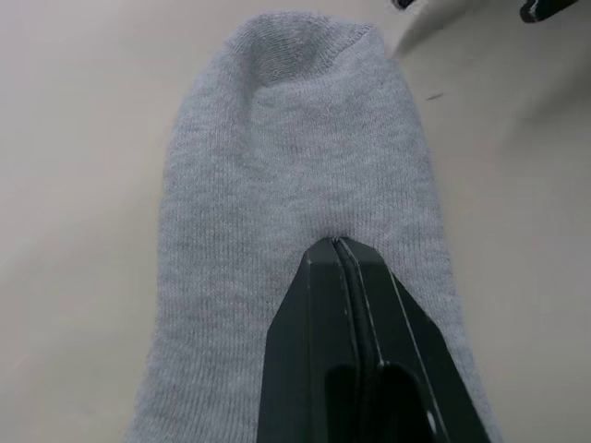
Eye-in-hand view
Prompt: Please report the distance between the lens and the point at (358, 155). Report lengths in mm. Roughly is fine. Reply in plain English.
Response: In camera coordinates, the point at (358, 155) has a depth of 106 millimeters.

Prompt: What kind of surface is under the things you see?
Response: A plain, pale, smooth surface.

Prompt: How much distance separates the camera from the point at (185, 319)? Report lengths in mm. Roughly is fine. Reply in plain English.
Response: Looking through the camera, the point at (185, 319) is about 85 millimeters away.

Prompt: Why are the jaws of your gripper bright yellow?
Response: They aren't yellow; they're black.

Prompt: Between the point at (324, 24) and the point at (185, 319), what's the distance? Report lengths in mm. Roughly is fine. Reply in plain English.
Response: Taking depth into account, the point at (324, 24) and the point at (185, 319) are 108 millimeters apart.

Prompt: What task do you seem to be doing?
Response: I seem to be handling a piece of grey knit fabric with my gripper.

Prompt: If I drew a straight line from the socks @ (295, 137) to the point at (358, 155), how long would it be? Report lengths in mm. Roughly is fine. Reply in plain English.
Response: The vector from the socks @ (295, 137) to the point at (358, 155) has a length of 21 millimeters.

